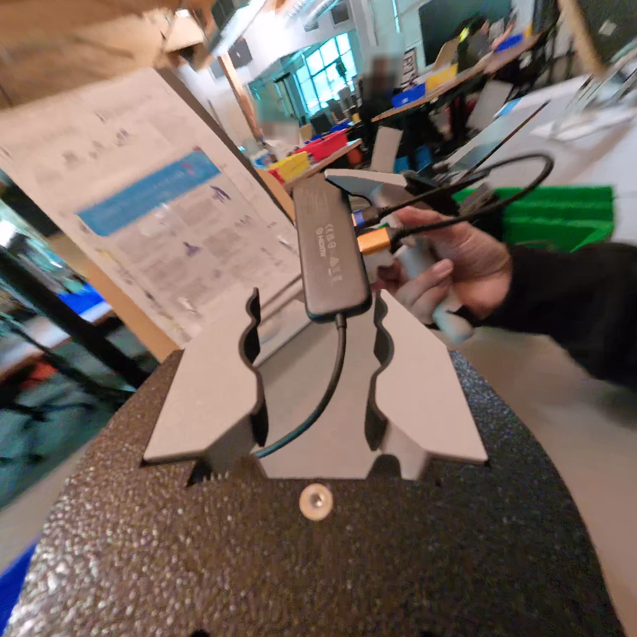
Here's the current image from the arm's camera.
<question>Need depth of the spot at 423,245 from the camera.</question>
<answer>roughly 22.0 centimetres</answer>
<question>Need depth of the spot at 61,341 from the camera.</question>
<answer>roughly 124.8 centimetres</answer>
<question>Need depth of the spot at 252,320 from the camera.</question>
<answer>roughly 10.7 centimetres</answer>
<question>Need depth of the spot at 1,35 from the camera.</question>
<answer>roughly 322.1 centimetres</answer>
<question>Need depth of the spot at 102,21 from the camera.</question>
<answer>roughly 368.2 centimetres</answer>
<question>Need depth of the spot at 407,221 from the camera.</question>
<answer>roughly 19.6 centimetres</answer>
